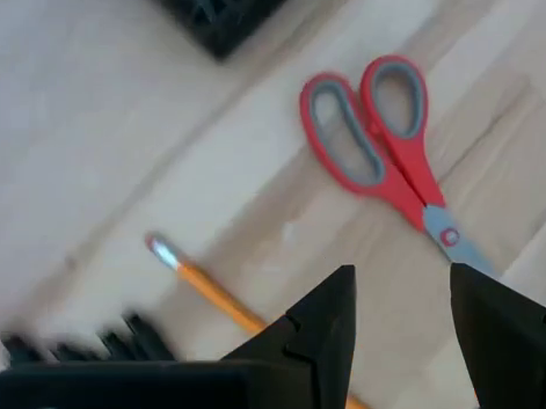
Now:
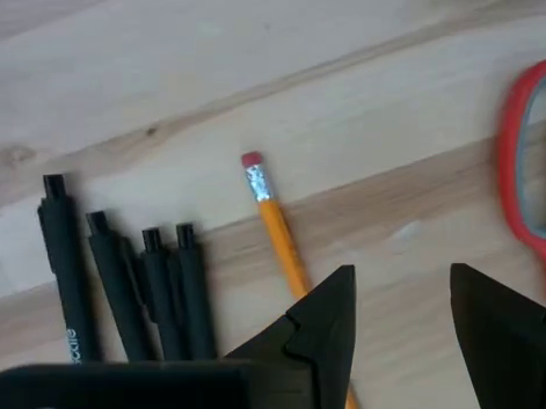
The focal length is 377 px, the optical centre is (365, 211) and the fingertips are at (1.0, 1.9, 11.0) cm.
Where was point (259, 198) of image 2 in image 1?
[174, 266]
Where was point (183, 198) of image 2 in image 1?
[119, 298]
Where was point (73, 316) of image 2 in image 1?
out of view
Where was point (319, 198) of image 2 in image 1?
[215, 243]
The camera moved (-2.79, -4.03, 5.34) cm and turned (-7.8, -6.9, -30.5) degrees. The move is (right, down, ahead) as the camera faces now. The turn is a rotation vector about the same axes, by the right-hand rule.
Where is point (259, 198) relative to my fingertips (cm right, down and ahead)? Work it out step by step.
Same point in image 1: (174, 266)
Lens distortion: small
Without the rotation = (174, 266) rotated by (7.8, 6.9, 30.5) degrees = (237, 127)
Disparity in y = 127 − 198 = -71 px
Pixels from centre = 127 − 211 = -84 px
Depth = (focal length × move down − pixels from centre × move ahead) ÷ disparity = (377 × (-4.03) − (-84) × 5.34) ÷ (-71) = (-1519.31 − (-448.56)) ÷ (-71) = -1070.75 ÷ (-71) = 15.1 cm
Right of the camera = (x − centre x) × depth ÷ focal length = (259 − 365) × 15.1 ÷ 377 = -4.2 cm
Down from the camera = (y − centre y) × depth ÷ focal length = (198 − 211) × 15.1 ÷ 377 = -0.5 cm
From the fingertips = (right, down, depth) − fingertips = (-4.2, -0.5, 15.1) − (1.0, 1.9, 11.0) = (-5.2, -2.4, 4.1) cm
Between the fingers? no
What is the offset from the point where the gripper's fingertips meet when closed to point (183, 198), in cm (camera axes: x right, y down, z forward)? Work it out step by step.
Same point in image 1: (119, 298)
Lens distortion: small
Without the rotation = (119, 298) rotated by (7.8, 6.9, 30.5) degrees = (181, 128)
Disparity in y = 128 − 198 = -70 px
Pixels from centre = 128 − 211 = -83 px
Depth = (focal length × move down − pixels from centre × move ahead) ÷ disparity = (377 × (-4.03) − (-83) × 5.34) ÷ (-70) = (-1519.31 − (-443.22)) ÷ (-70) = -1076.09 ÷ (-70) = 15.4 cm
Right of the camera = (x − centre x) × depth ÷ focal length = (183 − 365) × 15.4 ÷ 377 = -7.4 cm
Down from the camera = (y − centre y) × depth ÷ focal length = (198 − 211) × 15.4 ÷ 377 = -0.5 cm
From the fingertips = (right, down, depth) − fingertips = (-7.4, -0.5, 15.4) − (1.0, 1.9, 11.0) = (-8.4, -2.4, 4.4) cm
Between the fingers? no
